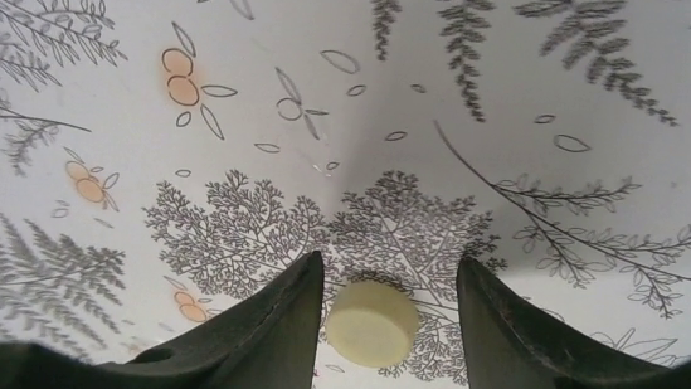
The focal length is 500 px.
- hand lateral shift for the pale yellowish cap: Left by 0.2 inches.
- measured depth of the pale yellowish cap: 6.2 inches.
